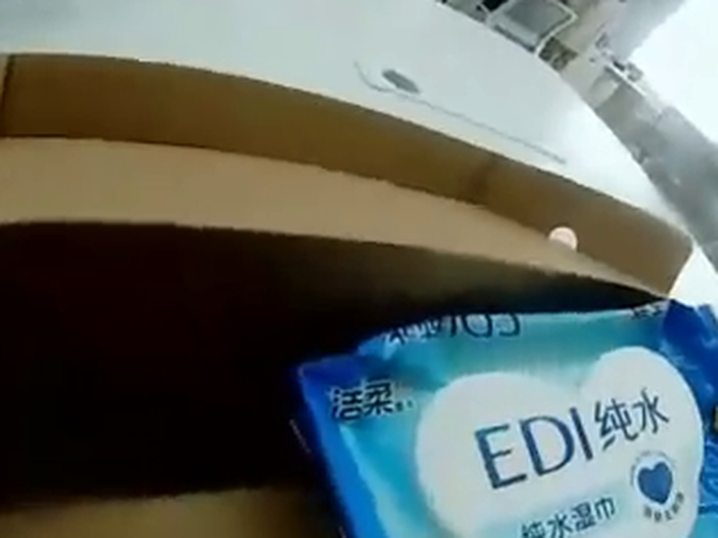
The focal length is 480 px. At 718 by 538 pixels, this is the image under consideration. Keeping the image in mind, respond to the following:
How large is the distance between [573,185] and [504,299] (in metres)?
0.156

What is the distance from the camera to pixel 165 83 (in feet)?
0.670

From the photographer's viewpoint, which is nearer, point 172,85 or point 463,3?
point 172,85

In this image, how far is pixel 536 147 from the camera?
53.0cm

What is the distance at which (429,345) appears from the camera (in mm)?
133

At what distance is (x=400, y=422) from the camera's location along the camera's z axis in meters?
0.123

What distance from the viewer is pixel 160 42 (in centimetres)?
31.9

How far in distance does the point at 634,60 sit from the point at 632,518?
5.293 m

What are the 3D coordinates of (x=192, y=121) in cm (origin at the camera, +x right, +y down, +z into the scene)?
(-8.1, -7.4, 21.8)

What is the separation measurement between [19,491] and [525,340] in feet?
0.547

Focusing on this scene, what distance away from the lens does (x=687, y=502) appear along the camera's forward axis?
0.386ft

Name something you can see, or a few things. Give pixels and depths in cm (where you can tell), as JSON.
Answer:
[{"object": "blue wet wipes pack", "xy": [543, 466], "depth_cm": 12.0}, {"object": "open brown shoe box", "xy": [121, 158]}]

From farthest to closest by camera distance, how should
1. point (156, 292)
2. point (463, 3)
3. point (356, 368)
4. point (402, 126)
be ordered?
point (463, 3) > point (402, 126) > point (356, 368) > point (156, 292)

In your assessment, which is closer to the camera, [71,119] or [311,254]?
[311,254]

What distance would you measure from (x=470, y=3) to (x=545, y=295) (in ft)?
10.314

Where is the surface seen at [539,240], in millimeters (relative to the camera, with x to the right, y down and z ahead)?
(86, -16, 221)

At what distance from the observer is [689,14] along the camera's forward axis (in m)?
3.622

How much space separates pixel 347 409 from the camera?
4.83 inches
